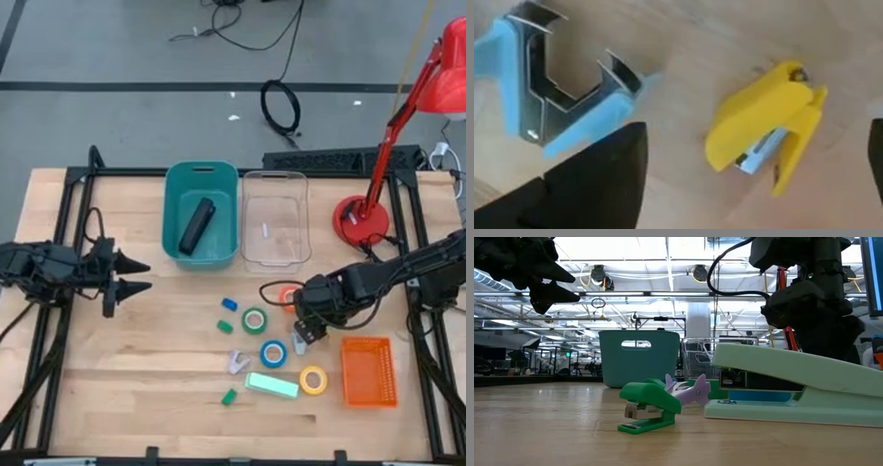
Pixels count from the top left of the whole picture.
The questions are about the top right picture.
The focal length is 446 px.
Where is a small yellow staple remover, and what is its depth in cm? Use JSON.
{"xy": [765, 126], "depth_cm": 13.5}
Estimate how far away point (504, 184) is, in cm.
17.8
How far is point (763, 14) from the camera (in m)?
0.138
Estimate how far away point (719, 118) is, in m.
0.144
